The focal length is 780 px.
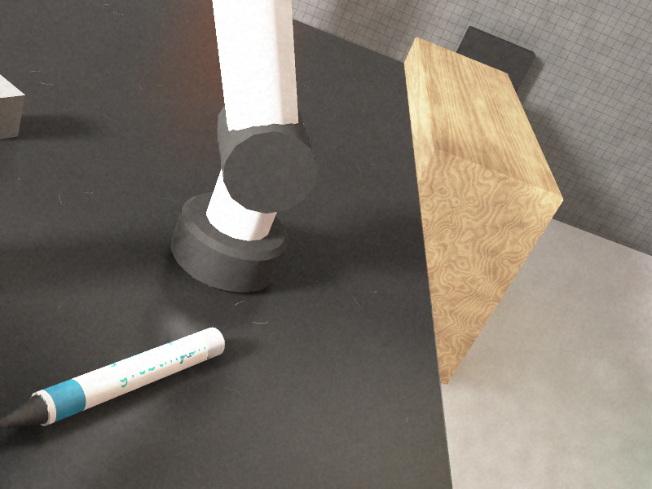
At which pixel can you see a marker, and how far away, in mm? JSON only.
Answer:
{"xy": [115, 380], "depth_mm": 397}

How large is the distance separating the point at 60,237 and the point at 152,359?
130 mm

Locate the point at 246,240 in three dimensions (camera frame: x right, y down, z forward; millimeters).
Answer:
(-52, -2, 509)

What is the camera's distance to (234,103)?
0.458 meters

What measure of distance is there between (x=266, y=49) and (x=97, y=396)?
207 mm

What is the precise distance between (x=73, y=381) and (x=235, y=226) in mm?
156

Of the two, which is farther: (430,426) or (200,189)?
(200,189)

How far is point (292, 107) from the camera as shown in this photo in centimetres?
46.8

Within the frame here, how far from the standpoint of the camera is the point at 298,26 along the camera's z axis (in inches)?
40.91

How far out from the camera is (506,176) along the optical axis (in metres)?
1.513

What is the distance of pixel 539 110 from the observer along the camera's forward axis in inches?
103.32

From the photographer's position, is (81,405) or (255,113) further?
(255,113)

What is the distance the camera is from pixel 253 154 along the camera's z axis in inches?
18.17

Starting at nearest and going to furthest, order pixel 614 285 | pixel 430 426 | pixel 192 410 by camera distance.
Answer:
1. pixel 192 410
2. pixel 430 426
3. pixel 614 285

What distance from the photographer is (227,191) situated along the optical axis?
1.621ft

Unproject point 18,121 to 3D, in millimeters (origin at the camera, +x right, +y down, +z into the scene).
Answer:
(-223, -90, 566)

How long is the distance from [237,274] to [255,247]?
0.069 ft

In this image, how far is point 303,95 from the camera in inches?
33.31
